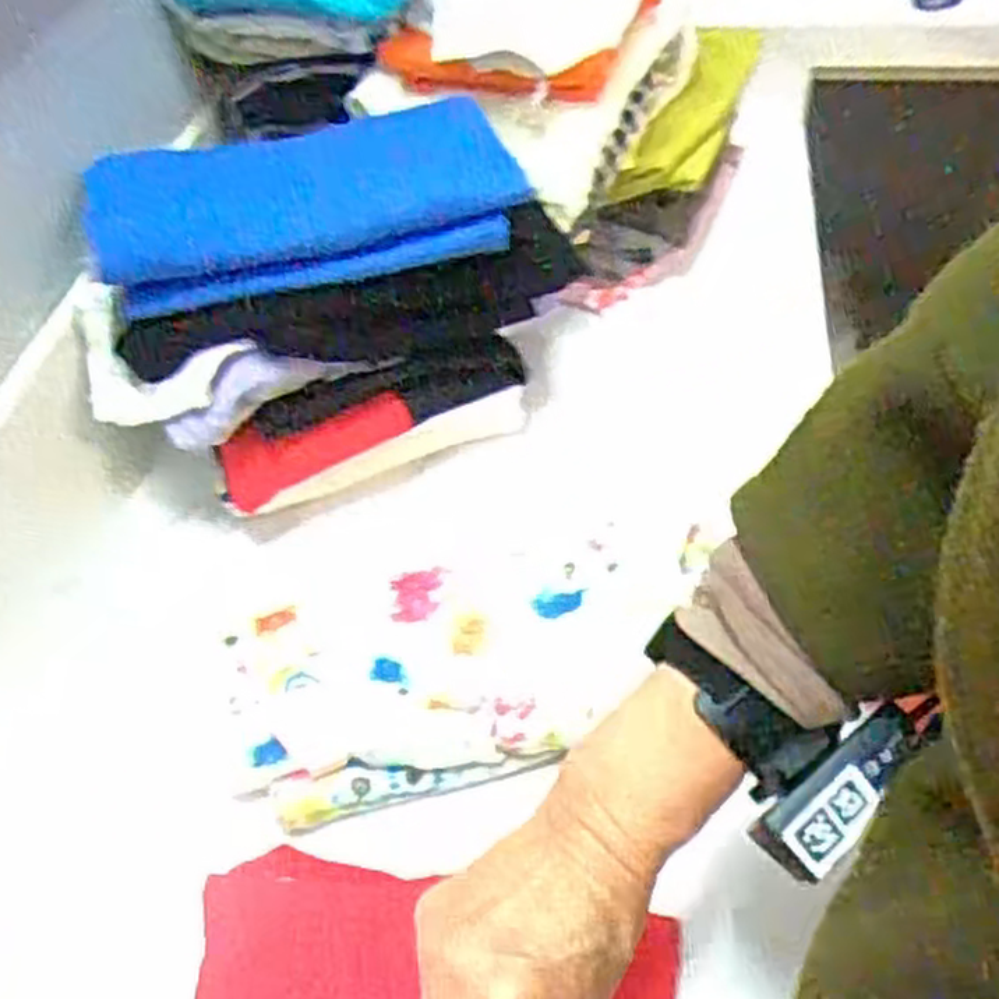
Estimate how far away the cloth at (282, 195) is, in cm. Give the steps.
Edges: (89, 250), (527, 175)
True span ≈ 28.4 cm
Span in the image = √((527 − 89)² + (250 − 175)²) = 444 px
Focal length ≈ 1070 px
Distance = focal length × true span / span in the image = 1070 × 28.4 / 444 = 68.4 cm
